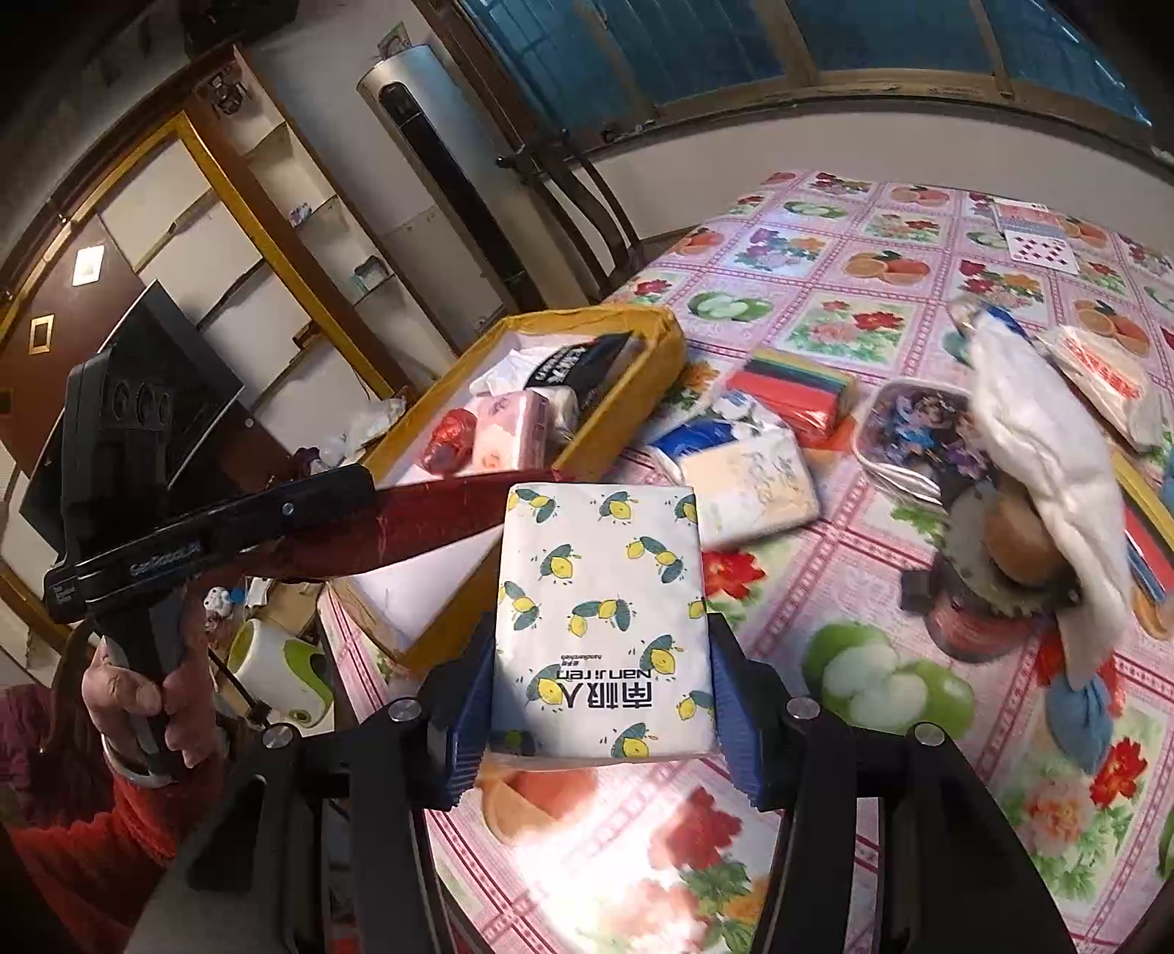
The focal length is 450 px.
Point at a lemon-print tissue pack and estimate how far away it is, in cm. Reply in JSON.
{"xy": [602, 609], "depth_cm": 10.6}
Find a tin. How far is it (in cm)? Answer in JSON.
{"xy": [979, 621], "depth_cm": 11.7}
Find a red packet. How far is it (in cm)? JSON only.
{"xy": [440, 517], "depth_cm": 19.3}
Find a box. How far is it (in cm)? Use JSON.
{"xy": [624, 418], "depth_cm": 30.2}
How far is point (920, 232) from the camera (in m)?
0.345
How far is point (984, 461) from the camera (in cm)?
16.1
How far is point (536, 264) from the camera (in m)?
1.815
